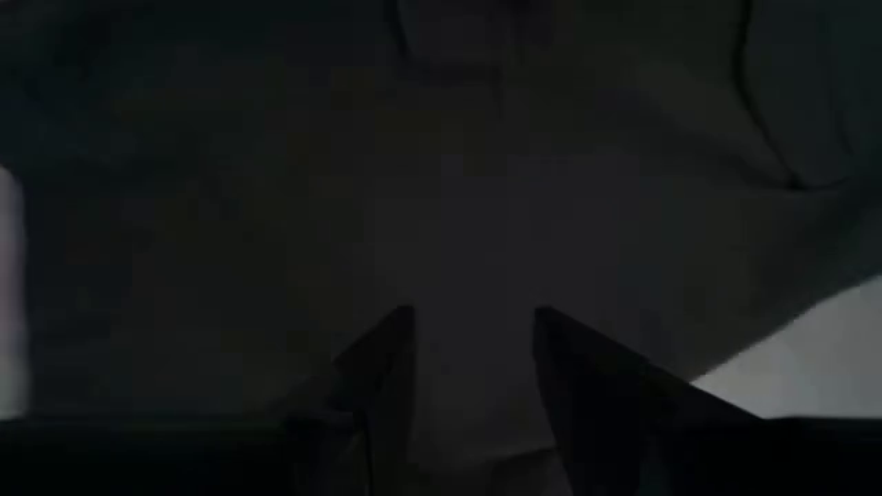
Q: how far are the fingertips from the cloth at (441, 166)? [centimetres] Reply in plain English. 13.6cm away.
